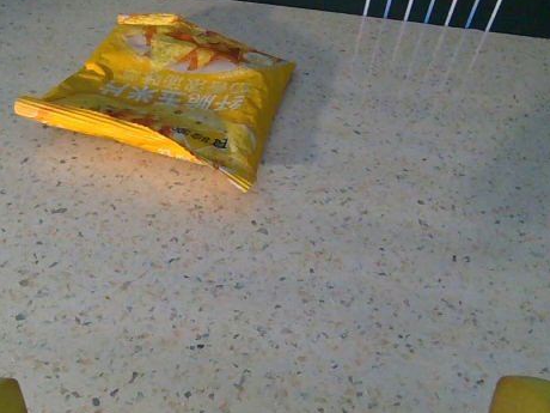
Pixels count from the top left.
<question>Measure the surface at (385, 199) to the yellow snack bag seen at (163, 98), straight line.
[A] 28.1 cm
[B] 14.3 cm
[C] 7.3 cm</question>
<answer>[B]</answer>
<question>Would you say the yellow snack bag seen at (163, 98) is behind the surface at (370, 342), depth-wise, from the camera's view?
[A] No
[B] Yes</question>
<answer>[B]</answer>
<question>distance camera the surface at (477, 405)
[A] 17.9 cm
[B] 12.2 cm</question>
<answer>[A]</answer>
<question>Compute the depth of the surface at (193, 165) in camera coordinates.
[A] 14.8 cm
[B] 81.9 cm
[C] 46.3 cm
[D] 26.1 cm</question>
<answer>[D]</answer>
